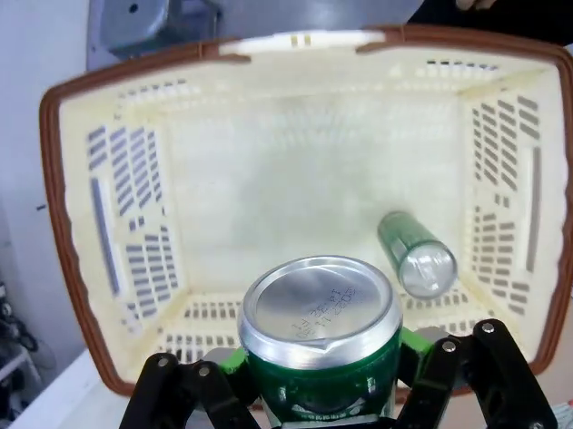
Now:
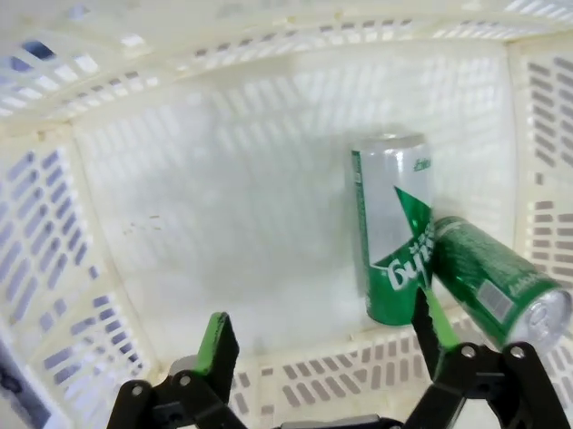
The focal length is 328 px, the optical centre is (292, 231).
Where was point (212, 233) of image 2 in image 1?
[244, 199]
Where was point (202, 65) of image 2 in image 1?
[253, 96]
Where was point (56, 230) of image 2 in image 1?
[149, 176]
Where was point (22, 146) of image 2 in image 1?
[139, 122]
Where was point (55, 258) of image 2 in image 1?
[146, 192]
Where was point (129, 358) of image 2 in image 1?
[170, 274]
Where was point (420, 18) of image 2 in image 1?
[373, 81]
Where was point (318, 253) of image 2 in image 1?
[309, 222]
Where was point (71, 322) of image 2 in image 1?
[145, 232]
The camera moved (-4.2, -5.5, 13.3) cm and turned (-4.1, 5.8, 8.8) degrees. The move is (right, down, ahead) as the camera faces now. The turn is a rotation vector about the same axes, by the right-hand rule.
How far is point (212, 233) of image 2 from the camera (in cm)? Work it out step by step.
Match in image 1: (244, 199)
Lens distortion: small
With the camera's turn undone = (244, 199) rotated by (4.1, -5.8, -8.8) degrees = (203, 185)
Disparity in y = 185 − 233 = -48 px
Pixels from centre = 185 − 231 = -46 px
Depth = (focal length × move down − pixels from centre × move ahead) / disparity = (328 × (-5.5) − (-46) × 13.3) / (-48) = (-1804 − (-611.8)) / (-48) = -1192.2 / (-48) = 24.8 cm
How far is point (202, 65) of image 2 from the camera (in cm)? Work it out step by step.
Match in image 1: (253, 96)
Lens distortion: too large to triangulate
Depth ≈ 18.0 cm
